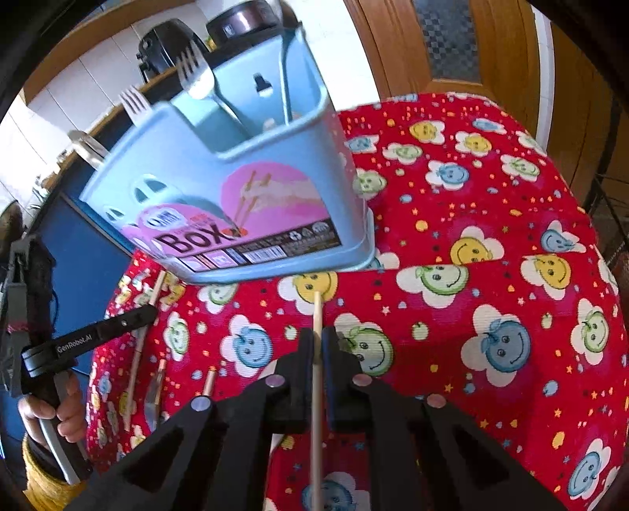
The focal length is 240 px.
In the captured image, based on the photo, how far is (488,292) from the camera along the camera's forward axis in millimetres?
100

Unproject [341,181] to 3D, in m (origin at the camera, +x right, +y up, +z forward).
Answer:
(0.013, 0.044, 0.109)

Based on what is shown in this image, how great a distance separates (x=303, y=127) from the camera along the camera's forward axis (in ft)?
0.261

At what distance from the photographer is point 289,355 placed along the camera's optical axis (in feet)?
0.312

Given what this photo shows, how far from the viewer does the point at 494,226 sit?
128 millimetres

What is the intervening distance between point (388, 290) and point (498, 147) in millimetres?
187

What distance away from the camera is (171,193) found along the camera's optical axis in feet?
0.336

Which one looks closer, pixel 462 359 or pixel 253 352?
pixel 462 359

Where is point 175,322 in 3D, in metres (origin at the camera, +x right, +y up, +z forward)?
(-0.118, -0.042, 0.176)

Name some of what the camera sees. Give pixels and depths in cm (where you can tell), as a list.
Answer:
- fork (196,79)
- red cloth (491,275): 10.3 cm
- blue box (235,196): 10.6 cm

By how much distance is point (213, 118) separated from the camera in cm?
10.8

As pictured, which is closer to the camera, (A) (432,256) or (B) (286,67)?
(B) (286,67)

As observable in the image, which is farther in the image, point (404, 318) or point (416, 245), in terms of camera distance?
point (416, 245)

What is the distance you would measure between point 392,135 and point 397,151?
3.0 centimetres

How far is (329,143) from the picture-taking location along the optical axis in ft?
0.300

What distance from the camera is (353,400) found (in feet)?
0.241

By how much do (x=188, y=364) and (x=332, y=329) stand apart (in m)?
0.124

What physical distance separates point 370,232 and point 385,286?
5.0cm
